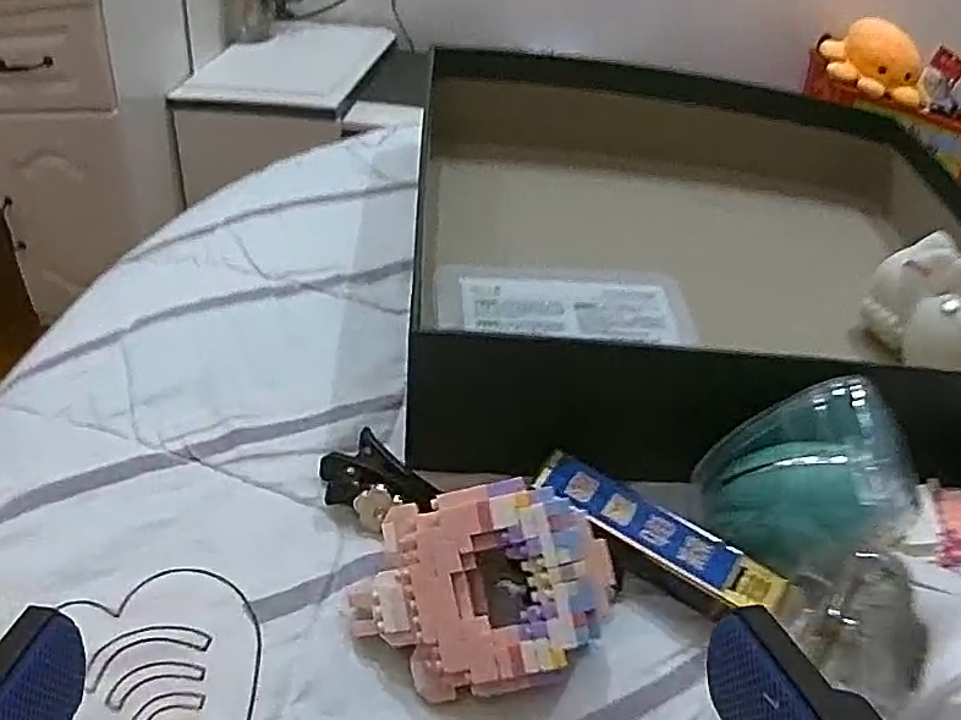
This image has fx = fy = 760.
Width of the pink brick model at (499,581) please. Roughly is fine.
roughly 0.07 m
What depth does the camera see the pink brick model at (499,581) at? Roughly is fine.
I'd say 0.18 m.
